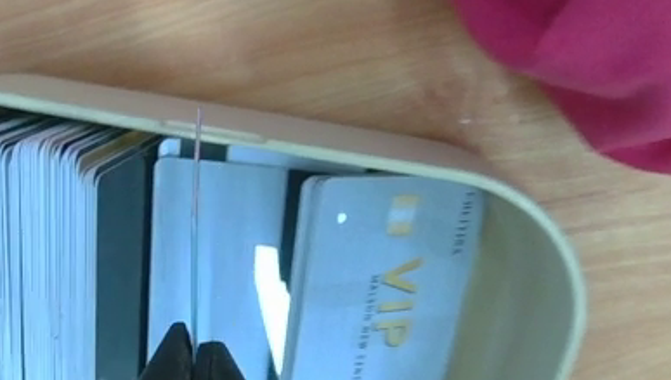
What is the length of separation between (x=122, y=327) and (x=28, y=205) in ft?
0.130

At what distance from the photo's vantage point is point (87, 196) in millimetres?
162

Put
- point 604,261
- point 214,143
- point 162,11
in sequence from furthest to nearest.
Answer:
point 604,261
point 162,11
point 214,143

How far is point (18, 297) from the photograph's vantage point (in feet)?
0.557

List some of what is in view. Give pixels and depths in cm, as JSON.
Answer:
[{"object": "VIP card", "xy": [384, 304], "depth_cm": 20.6}, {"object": "single thin card", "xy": [196, 226], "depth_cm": 18.7}, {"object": "cream oval dish", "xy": [531, 261], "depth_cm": 20.4}]

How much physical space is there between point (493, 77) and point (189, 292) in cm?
10.0

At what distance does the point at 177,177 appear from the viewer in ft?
0.598

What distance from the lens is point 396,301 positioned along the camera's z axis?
0.681ft

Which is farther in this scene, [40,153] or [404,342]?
[404,342]

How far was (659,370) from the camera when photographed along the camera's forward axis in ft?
0.783

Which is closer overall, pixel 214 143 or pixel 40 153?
pixel 40 153

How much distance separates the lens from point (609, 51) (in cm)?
15.4

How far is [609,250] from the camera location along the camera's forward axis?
0.229 meters

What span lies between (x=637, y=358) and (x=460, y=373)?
0.054 m

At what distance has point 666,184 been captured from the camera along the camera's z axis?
224 mm

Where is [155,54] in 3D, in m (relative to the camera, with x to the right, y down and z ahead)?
(-0.052, -0.039, 0.212)

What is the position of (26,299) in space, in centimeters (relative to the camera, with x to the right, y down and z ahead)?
(-7.4, 2.6, 17.0)
